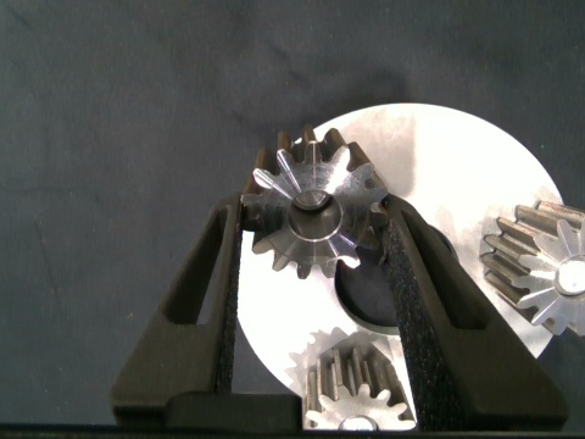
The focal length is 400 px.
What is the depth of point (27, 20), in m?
0.152
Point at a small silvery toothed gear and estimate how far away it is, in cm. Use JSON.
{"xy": [355, 396], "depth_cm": 14.8}
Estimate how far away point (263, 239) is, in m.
0.120
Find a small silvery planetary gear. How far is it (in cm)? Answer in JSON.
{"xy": [561, 264], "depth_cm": 12.1}
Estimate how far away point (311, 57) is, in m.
0.148
